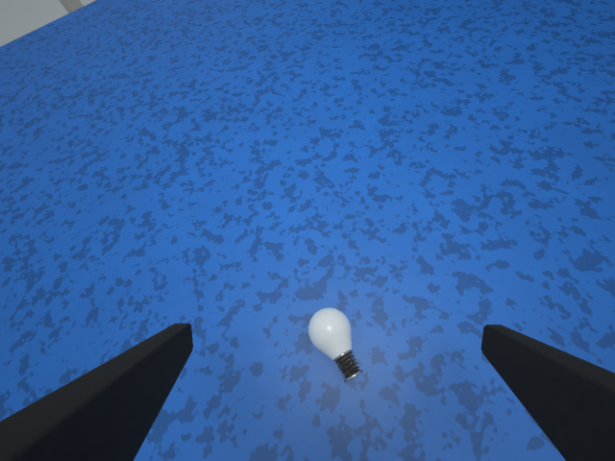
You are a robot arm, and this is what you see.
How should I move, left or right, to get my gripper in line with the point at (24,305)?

Left for the point at (24,305).

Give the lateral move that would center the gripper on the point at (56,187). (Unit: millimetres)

Roughly 258 millimetres left.

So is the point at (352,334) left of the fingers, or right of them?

right

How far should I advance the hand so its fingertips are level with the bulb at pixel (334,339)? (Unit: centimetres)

Looks like 3.7 centimetres.

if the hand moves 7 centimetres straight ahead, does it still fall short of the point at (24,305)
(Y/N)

Y

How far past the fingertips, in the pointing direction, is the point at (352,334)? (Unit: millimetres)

Approximately 56 millimetres.

